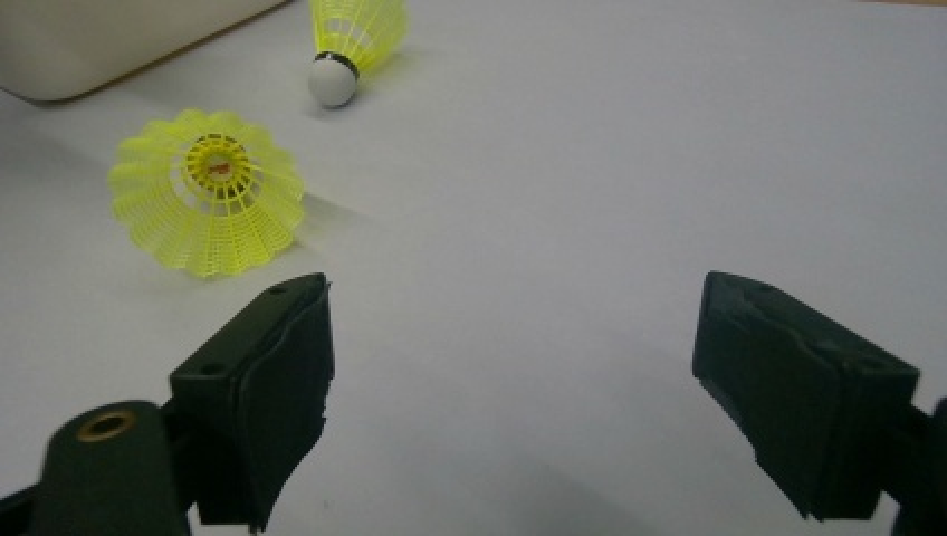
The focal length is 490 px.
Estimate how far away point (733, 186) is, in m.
0.206
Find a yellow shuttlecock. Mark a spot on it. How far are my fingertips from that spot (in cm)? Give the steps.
Where the fingertips would meet: at (511, 296), depth ≈ 11.2 cm
Yellow shuttlecock: at (206, 184), depth ≈ 20.7 cm
Ahead = object depth − fingertip depth = 20.7 − 11.2 = 9.5 cm
Right of the fingertips ≈ -12.3 cm
Down from the fingertips ≈ -4.2 cm
Total distance = √(ahead² + right² + down²) = √(9.5² + (-12.3)² + (-4.2)²) = 16.1 cm
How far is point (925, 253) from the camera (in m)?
0.171
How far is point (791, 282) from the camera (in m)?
0.168
